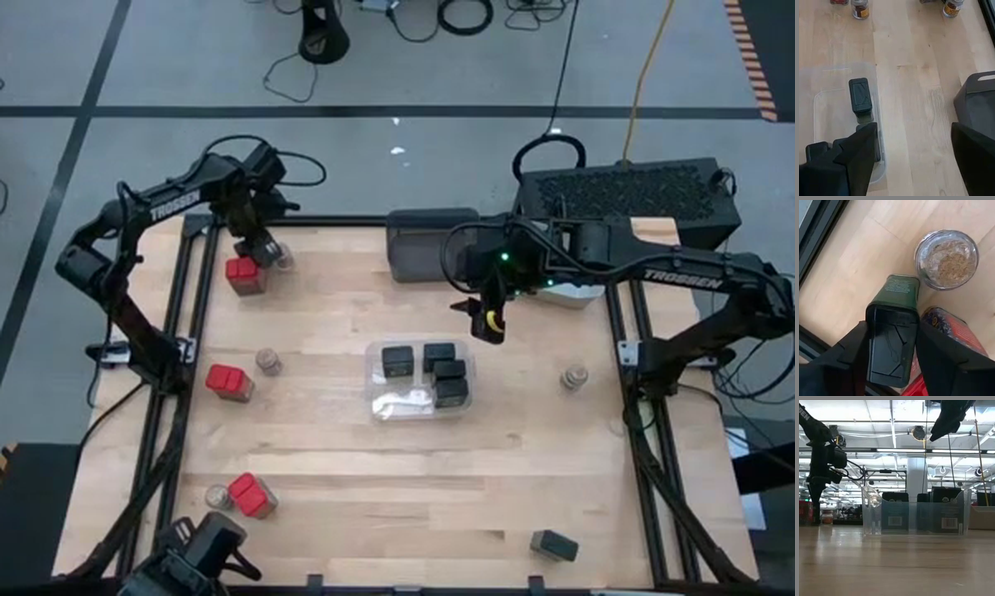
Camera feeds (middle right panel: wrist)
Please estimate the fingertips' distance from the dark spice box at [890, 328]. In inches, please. About 0.4 inches
